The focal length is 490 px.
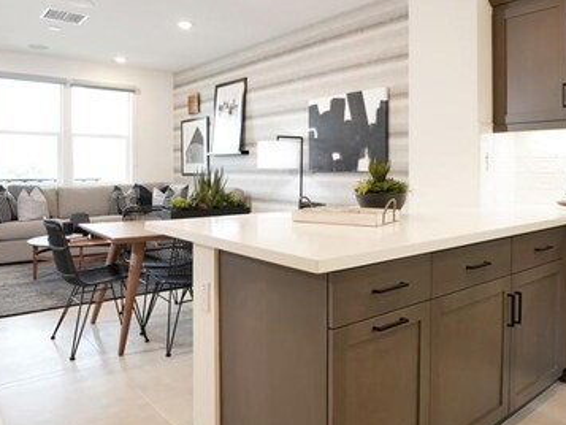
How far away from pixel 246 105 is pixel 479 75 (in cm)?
372

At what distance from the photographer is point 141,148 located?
7.91m

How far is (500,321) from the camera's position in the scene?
6.73 feet

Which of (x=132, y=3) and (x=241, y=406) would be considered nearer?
(x=241, y=406)

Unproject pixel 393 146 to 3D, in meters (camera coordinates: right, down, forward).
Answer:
(1.01, -0.60, 4.28)

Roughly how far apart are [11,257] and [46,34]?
8.88 feet

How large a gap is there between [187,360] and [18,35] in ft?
15.9

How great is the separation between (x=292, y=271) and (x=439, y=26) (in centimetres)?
241

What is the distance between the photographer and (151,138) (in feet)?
26.2

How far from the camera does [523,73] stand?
290 cm

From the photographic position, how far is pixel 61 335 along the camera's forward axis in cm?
369

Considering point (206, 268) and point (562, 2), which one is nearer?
point (206, 268)

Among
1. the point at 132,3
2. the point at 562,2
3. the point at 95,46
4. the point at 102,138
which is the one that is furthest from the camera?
the point at 102,138

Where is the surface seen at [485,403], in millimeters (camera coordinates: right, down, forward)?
(850, 790, 2036)

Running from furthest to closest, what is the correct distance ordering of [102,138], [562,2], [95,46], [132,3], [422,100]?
[102,138] → [95,46] → [132,3] → [422,100] → [562,2]

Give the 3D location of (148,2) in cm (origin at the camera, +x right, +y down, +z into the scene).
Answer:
(-128, -202, 460)

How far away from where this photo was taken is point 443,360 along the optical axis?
1.79m

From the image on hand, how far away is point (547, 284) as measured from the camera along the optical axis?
2.37m

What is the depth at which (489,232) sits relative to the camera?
6.18 ft

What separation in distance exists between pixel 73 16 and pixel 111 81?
2.51m

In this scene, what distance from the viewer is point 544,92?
111 inches

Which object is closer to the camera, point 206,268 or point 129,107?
point 206,268

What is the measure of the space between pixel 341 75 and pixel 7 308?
11.9 feet
